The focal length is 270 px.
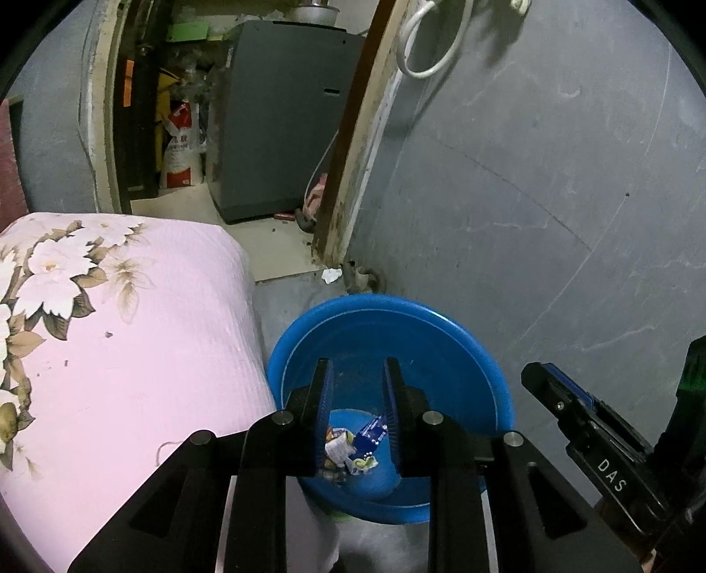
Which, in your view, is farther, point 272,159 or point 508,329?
point 272,159

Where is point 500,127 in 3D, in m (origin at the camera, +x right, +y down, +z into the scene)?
(0.332, -0.386, 0.461)

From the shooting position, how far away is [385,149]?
722 mm

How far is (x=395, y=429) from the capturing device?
0.260 feet

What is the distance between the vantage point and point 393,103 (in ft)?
2.008

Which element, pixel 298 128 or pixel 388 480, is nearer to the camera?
pixel 388 480

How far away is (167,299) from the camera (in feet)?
0.569

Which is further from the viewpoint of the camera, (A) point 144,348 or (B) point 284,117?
(B) point 284,117

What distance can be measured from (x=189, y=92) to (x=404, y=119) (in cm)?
118.1

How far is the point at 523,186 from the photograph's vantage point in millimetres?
464

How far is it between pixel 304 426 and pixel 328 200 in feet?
2.949

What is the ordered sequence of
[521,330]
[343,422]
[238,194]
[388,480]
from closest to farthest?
[388,480] → [343,422] → [521,330] → [238,194]

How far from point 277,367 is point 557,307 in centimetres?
54.6

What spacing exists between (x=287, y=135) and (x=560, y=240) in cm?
96.3

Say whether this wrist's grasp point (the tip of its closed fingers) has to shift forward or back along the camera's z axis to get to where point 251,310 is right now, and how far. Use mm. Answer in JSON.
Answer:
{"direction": "forward", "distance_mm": 116}

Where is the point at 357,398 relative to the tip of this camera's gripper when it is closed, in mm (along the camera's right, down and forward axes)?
(6, 150, 342)

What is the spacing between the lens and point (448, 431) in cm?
7.1

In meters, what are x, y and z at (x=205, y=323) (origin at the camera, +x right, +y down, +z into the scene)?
(-0.109, 0.019, 0.178)

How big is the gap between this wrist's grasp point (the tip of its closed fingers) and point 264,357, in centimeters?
14.0

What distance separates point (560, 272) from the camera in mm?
437

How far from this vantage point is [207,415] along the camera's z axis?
0.443 feet

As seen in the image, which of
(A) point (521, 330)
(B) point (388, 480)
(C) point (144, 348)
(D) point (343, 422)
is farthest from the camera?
(A) point (521, 330)

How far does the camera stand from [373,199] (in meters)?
0.851

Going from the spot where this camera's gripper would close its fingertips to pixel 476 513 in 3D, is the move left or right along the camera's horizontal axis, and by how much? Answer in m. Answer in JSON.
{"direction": "right", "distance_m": 0.026}

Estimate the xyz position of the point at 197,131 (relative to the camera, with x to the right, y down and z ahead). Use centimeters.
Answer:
(-84.0, -89.0, 106.8)

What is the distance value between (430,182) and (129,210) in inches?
34.36

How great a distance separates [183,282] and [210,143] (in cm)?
123.6
